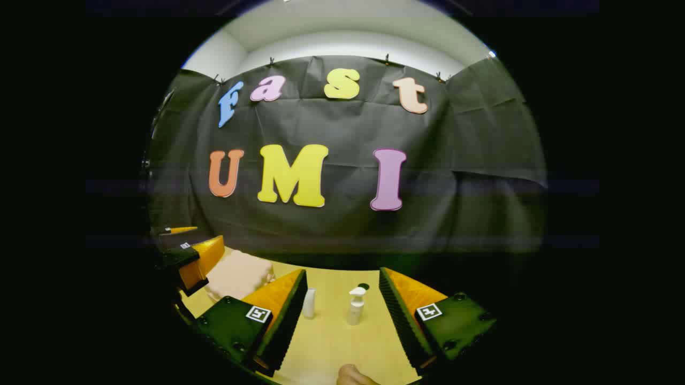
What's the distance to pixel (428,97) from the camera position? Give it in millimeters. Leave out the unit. 749
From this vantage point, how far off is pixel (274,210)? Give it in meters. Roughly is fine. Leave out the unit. 0.85
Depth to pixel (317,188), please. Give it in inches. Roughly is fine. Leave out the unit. 33
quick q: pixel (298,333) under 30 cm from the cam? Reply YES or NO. NO
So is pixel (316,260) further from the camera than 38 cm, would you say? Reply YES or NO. YES
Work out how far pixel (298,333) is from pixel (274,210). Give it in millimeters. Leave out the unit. 659
